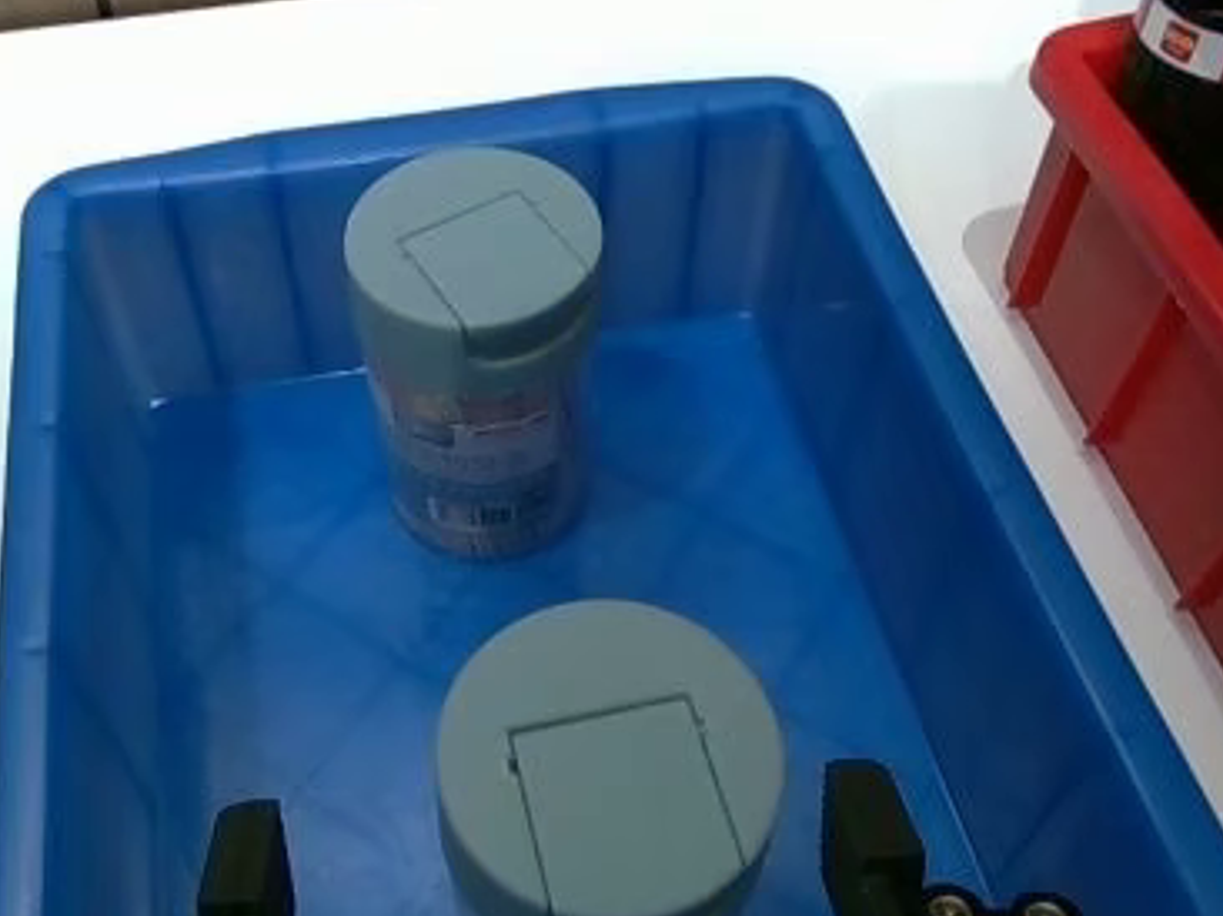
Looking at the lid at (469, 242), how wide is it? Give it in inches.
Around 1.8 inches
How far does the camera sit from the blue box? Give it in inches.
Around 11.1 inches
